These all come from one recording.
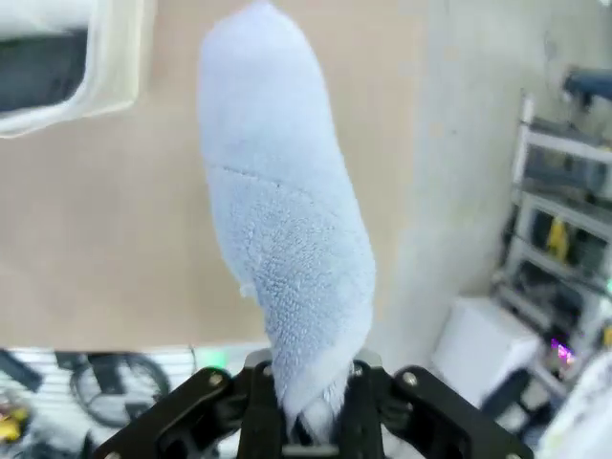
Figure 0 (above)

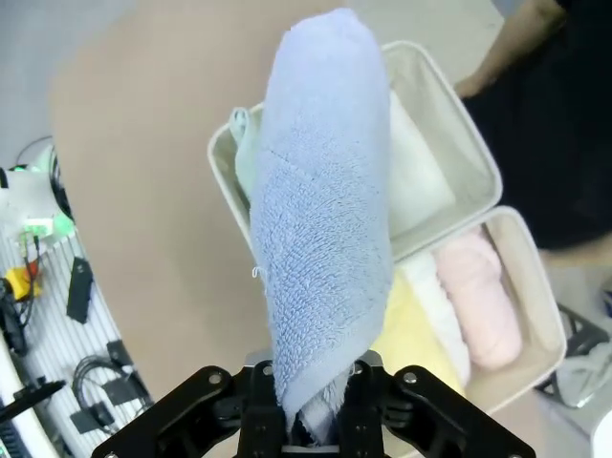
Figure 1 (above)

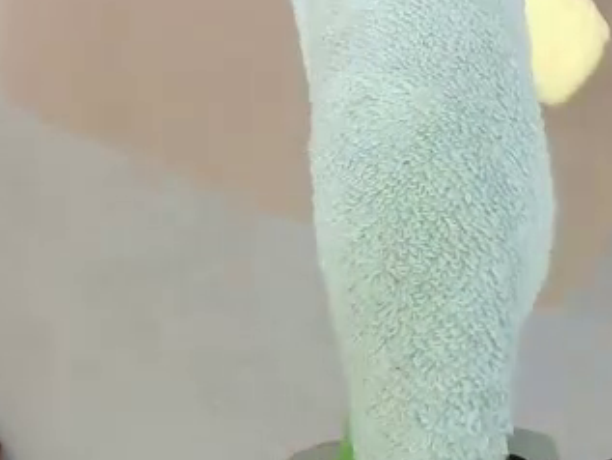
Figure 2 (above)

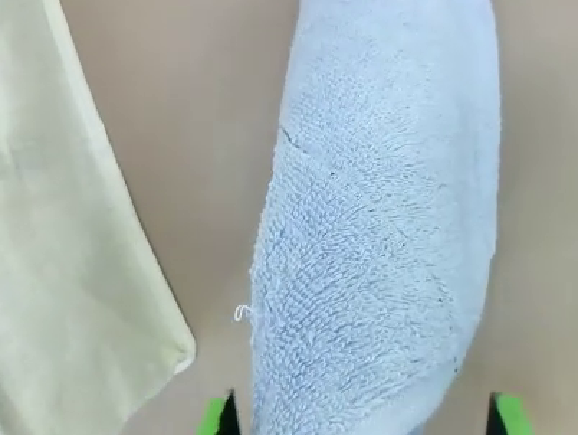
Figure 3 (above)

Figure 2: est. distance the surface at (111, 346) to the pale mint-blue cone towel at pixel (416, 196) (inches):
78.7
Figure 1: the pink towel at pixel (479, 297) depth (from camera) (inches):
15.9
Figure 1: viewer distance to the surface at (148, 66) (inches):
20.4
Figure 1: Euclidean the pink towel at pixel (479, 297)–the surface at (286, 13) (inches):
20.9
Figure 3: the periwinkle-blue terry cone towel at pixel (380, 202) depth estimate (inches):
4.8
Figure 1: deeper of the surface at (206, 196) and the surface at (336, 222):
surface at (206, 196)
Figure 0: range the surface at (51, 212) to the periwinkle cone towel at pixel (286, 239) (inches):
14.9
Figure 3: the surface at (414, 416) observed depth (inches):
3.8
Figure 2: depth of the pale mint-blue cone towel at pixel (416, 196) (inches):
4.9
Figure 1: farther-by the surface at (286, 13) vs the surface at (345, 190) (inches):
15.0
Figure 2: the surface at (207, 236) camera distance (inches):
68.1
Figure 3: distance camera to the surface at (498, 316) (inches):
10.0
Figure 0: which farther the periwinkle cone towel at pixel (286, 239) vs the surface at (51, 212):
surface at (51, 212)
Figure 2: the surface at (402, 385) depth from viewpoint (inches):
4.3
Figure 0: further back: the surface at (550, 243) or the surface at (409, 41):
surface at (550, 243)
